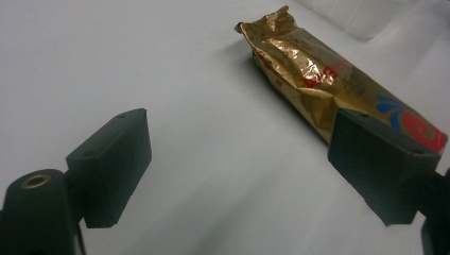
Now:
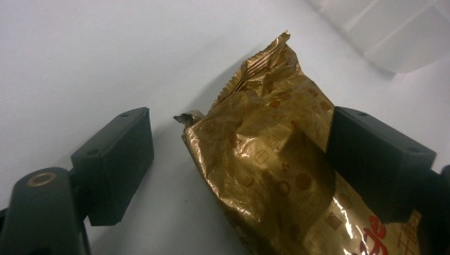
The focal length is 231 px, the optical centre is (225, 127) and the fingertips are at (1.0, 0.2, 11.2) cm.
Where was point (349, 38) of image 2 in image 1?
[332, 21]
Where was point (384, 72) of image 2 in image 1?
[360, 39]
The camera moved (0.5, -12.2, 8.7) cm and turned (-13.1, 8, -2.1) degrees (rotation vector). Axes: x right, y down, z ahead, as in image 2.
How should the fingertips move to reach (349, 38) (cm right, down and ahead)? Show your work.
Same point in image 1: (332, 21)
Lens distortion: small
Corrected for the turn = (332, 21) rotated by (13.1, -8, 2.1) degrees = (312, -39)
Shift in y = -39 - 38 = -77 px
Pixels from centre = -39 - 127 = -166 px
Depth = (focal length * move down - pixels from centre * move ahead) / shift = (231 * (-12.2) - (-166) * 8.7) / (-77) = (-2818.2 - (-1444.2)) / (-77) = -1374 / (-77) = 17.8 cm
Right of the camera = (x - centre x) * depth / focal length = (349 - 225) * 17.8 / 231 = 9.6 cm
Down from the camera = (y - centre y) * depth / focal length = (38 - 127) * 17.8 / 231 = -6.9 cm
Offset = (right, down, depth) - fingertips = (9.6, -6.9, 17.8) - (1.0, 0.2, 11.2) = (8.6, -7.1, 6.6) cm
Is that point where the fingertips would close? no
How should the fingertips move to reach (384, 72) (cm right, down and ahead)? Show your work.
Same point in image 1: (360, 39)
Lens distortion: small
Corrected for the turn = (360, 39) rotated by (13.1, -8, 2.1) degrees = (336, -14)
Shift in y = -14 - 72 = -86 px
Pixels from centre = -14 - 127 = -141 px
Depth = (focal length * move down - pixels from centre * move ahead) / shift = (231 * (-12.2) - (-141) * 8.7) / (-86) = (-2818.2 - (-1226.7)) / (-86) = -1591.5 / (-86) = 18.5 cm
Right of the camera ≈ 12.9 cm
Down from the camera ≈ -4.4 cm
Offset = (right, down, depth) - fingertips = (12.9, -4.4, 18.5) - (1.0, 0.2, 11.2) = (11.9, -4.6, 7.3) cm
Is that point where the fingertips would close? no
